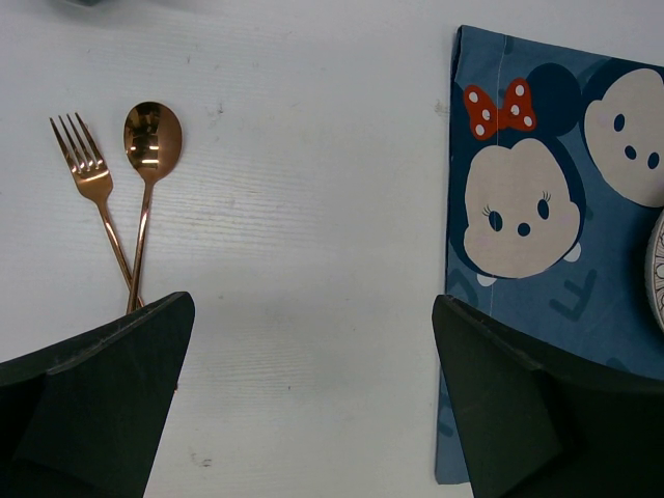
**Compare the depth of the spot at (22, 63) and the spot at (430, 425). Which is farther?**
The spot at (430, 425).

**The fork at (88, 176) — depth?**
0.288 m.

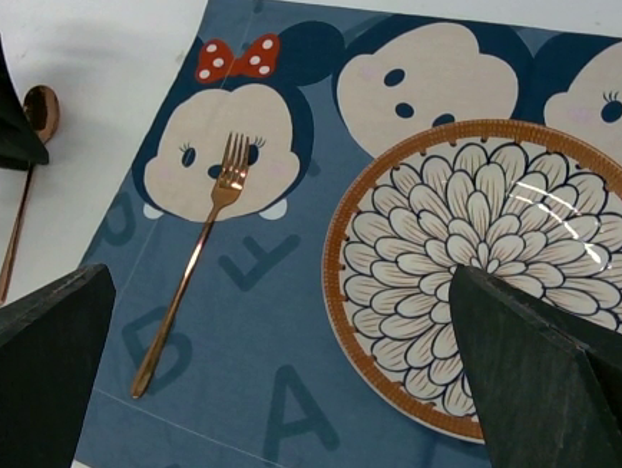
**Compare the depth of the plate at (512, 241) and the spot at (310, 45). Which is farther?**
The spot at (310, 45).

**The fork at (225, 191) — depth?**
0.447 m.

